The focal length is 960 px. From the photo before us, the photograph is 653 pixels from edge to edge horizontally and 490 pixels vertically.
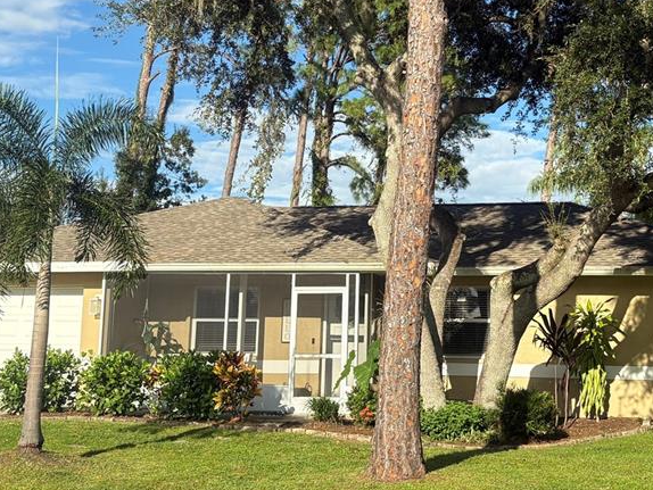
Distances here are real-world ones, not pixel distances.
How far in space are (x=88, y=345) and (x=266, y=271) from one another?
3.79 m

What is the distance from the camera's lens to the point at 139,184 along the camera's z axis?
13.0 metres

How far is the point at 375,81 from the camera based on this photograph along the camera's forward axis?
1487 centimetres

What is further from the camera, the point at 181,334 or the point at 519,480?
the point at 181,334

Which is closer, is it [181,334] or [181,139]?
[181,334]

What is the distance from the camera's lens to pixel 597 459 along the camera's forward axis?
467 inches

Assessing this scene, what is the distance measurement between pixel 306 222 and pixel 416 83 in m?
9.84

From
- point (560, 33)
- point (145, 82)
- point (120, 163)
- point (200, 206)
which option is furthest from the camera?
point (145, 82)

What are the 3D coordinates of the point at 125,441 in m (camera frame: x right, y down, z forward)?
(-2.68, 2.63, 13.43)

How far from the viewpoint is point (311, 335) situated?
694 inches

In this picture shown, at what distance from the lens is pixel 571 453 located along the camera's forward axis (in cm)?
1248

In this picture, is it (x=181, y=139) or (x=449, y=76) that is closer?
(x=449, y=76)

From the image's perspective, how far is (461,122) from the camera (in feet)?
84.7

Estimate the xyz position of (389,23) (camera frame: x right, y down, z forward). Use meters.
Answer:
(1.09, -3.86, 16.39)

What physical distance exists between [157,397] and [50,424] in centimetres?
172

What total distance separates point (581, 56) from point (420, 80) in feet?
7.46

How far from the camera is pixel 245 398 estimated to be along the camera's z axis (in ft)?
52.0

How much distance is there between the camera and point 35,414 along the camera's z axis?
38.0 feet

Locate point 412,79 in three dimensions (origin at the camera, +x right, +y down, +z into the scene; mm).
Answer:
(943, -1828, 10378)

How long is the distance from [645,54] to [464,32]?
5025 mm

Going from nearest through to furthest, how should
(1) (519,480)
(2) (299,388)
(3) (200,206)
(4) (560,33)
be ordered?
(1) (519,480), (4) (560,33), (2) (299,388), (3) (200,206)

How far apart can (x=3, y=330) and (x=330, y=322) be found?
6.14m

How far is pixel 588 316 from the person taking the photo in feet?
49.5
